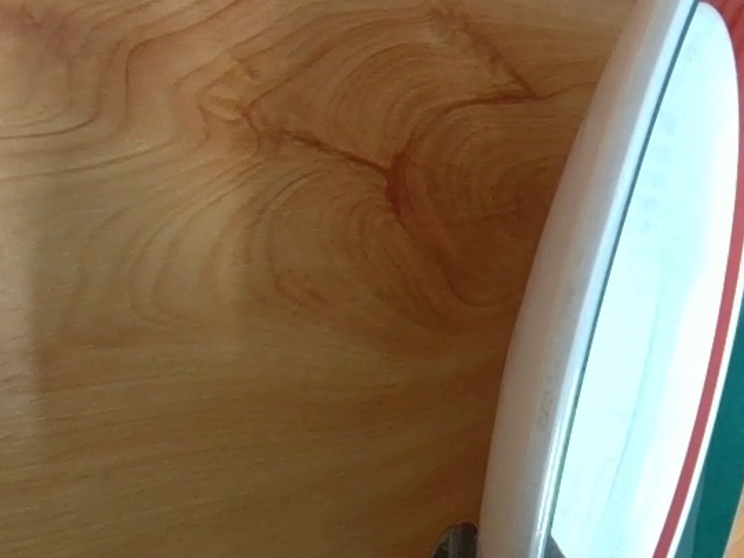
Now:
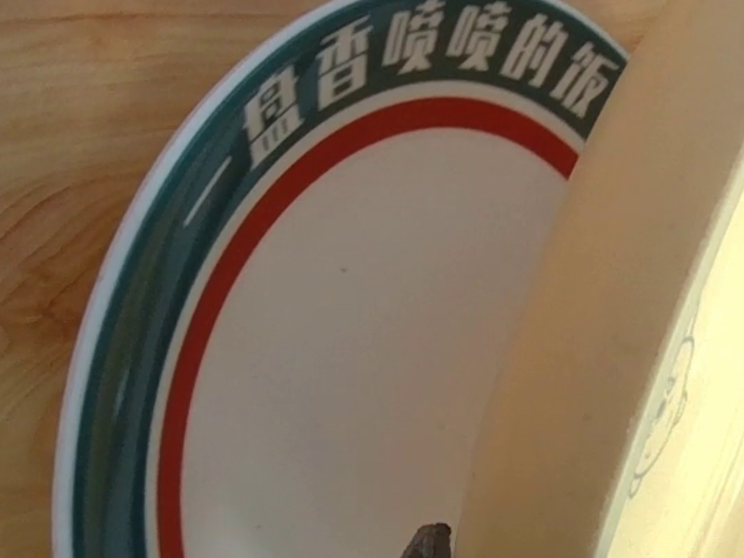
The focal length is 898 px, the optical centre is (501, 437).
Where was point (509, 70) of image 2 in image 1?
out of view
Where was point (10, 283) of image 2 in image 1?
[219, 66]
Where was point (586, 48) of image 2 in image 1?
out of view
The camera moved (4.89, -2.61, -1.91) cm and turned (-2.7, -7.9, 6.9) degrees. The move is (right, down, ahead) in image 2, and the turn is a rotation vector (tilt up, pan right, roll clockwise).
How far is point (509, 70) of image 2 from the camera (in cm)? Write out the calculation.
Match in image 1: out of view, so can't triangulate
Depth by eye ≈ 18.9 cm
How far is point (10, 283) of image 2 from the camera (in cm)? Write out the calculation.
Match in image 1: (219, 66)
Lens distortion: small
Without the rotation = (219, 66) rotated by (2.7, 7.9, -6.9) degrees = (302, 59)
Parallax in x = 302 - 10 = 292 px
Pixels from centre = 302 - 501 = -199 px
Depth = (focal length * move right - pixels from centre * move ahead) / parallax = (898 * 4.89 - (-199) * (-1.91)) / 292 = (4391.22 - 380.09) / 292 = 4011.13 / 292 = 13.7 cm
